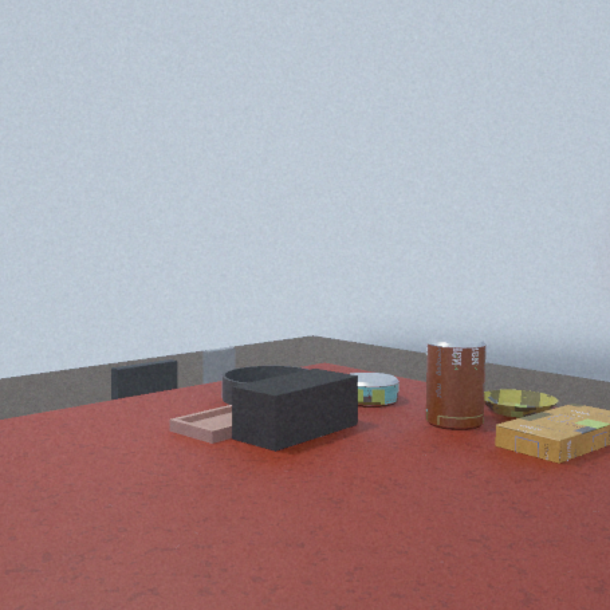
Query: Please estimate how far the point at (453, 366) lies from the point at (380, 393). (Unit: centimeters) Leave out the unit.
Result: 15
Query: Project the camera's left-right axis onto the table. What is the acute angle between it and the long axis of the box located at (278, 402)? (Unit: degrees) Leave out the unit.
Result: 49
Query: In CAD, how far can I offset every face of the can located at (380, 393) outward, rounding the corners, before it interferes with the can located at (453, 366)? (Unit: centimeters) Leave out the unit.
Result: 8
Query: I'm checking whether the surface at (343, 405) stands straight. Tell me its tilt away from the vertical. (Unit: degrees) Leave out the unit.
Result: 0
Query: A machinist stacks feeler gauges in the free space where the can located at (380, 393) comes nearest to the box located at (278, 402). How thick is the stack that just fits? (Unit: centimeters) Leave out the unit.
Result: 7
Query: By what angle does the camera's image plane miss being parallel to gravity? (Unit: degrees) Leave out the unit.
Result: 6
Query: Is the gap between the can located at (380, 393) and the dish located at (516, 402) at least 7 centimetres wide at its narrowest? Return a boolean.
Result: True
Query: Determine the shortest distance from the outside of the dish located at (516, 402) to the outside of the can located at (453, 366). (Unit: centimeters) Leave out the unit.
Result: 3
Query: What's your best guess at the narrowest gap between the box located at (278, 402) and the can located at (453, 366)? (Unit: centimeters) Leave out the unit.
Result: 9
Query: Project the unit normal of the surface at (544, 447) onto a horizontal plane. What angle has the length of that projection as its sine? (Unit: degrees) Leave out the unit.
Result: 90
